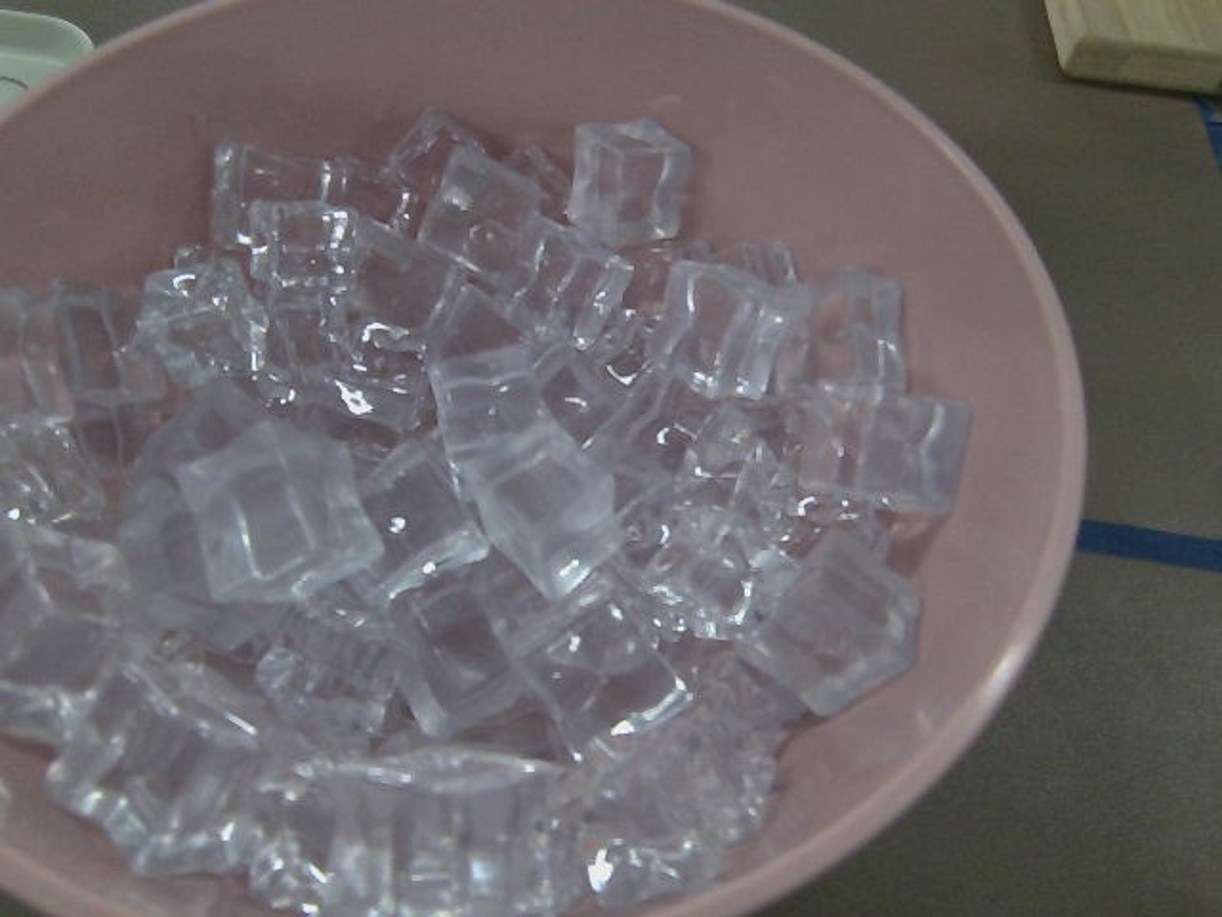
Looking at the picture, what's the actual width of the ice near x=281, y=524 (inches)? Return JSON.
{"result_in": 1.0}
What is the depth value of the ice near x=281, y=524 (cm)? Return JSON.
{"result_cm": 14.9}
